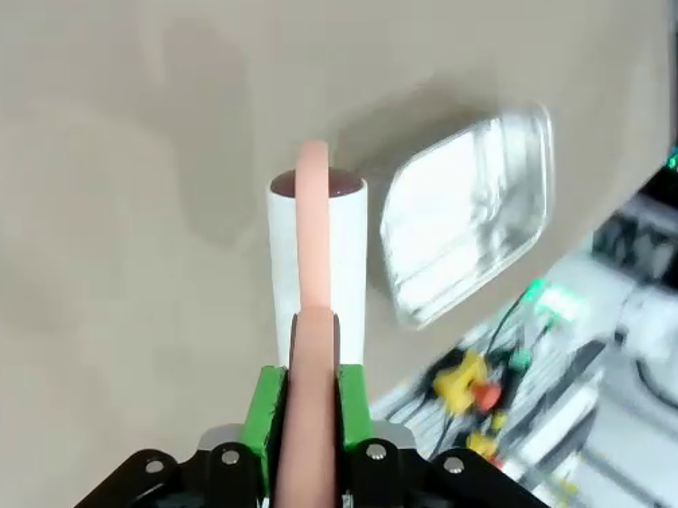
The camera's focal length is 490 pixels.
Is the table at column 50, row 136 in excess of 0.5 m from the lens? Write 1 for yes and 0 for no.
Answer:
0
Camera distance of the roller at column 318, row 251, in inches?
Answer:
6.9 in.
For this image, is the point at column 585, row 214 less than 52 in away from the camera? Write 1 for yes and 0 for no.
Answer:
1
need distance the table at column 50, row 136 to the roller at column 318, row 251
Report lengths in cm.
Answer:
18.0 cm.
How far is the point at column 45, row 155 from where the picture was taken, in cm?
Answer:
23.9 cm.
